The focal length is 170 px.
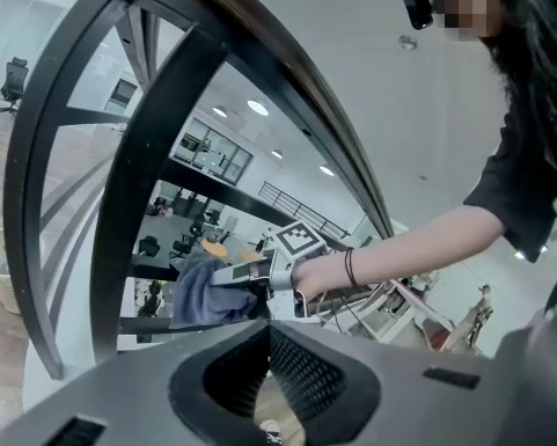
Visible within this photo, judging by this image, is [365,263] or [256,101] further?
[256,101]

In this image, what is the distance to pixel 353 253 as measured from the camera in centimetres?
25.2

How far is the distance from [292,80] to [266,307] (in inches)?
14.33

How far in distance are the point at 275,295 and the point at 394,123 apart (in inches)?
185.52

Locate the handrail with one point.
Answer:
(276, 63)

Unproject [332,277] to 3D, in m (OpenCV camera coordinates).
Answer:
(0.080, 0.079, 0.245)

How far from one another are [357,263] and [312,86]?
28.3cm

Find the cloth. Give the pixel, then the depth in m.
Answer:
[200, 292], 0.262 m

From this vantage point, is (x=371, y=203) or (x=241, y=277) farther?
(x=371, y=203)

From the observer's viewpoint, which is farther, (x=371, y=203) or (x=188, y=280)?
(x=371, y=203)

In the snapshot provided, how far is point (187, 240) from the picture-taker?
5.659 m

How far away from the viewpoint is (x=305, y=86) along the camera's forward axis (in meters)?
0.235

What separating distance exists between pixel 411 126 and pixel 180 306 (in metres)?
4.776

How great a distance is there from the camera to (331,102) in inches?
10.86

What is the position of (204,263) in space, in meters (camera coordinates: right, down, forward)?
(-0.128, 0.070, 0.282)

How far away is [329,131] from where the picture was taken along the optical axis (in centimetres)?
31.5

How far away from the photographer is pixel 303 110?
27.6 centimetres

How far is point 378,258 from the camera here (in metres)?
0.234

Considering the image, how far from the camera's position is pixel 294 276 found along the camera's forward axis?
25.0 centimetres
